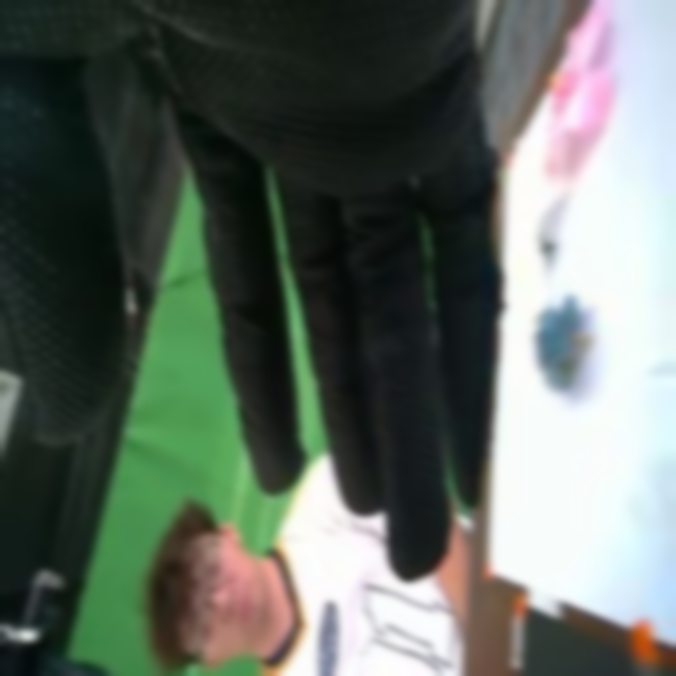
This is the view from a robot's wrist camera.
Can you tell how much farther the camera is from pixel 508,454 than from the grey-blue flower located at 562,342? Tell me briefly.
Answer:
60 mm farther.
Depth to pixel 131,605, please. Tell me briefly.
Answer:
Estimated at 1159 mm.
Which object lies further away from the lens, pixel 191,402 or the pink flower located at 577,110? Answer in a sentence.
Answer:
Pixel 191,402 is the farther one.
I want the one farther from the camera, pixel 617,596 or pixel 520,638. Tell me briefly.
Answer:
Pixel 520,638, by depth.
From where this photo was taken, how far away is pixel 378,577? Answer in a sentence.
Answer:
The depth is 734 mm.
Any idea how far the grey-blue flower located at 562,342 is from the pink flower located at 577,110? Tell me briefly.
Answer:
Around 118 mm.
